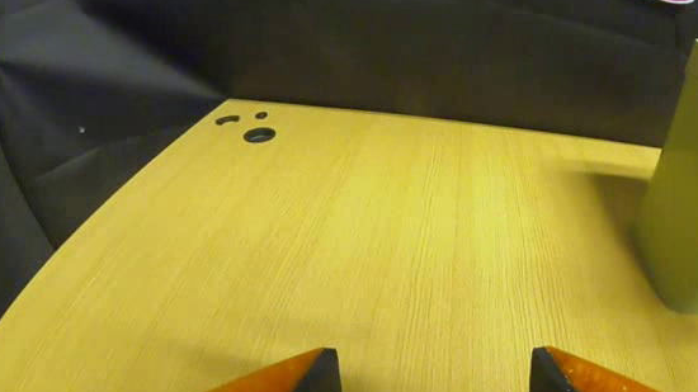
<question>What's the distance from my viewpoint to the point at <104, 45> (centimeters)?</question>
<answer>62</answer>
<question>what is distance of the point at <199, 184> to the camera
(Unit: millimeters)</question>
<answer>558</answer>
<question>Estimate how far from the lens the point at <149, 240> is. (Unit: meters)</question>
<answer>0.45</answer>
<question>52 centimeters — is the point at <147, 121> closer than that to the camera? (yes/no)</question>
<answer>No.</answer>
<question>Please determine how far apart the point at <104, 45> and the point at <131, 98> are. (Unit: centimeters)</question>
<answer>13</answer>
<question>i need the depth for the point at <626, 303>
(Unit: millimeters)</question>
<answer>345</answer>
